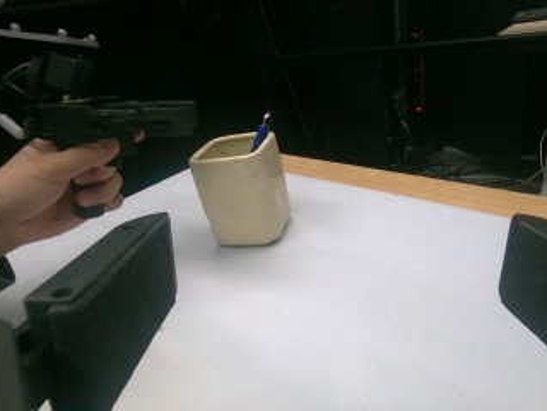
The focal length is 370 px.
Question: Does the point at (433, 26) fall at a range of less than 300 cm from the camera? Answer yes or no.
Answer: yes

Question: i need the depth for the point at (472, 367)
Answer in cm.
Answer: roughly 23.6 cm

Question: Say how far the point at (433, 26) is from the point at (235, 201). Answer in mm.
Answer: roughly 1923 mm

